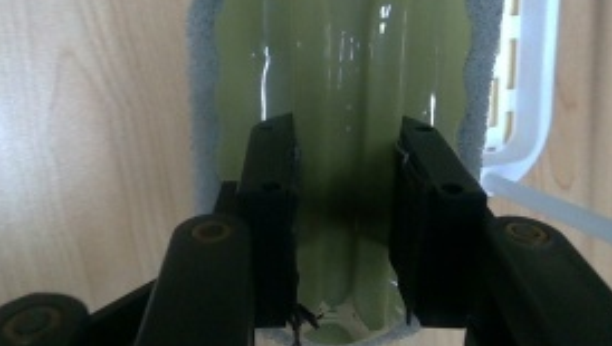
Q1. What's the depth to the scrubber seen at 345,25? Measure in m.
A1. 0.089 metres

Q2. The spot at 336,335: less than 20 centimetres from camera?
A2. yes

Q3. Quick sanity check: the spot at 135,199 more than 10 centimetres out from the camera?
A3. yes

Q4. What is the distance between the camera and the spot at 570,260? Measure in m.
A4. 0.068 metres

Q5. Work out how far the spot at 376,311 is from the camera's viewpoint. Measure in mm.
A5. 100 millimetres

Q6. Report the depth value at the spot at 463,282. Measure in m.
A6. 0.082 metres

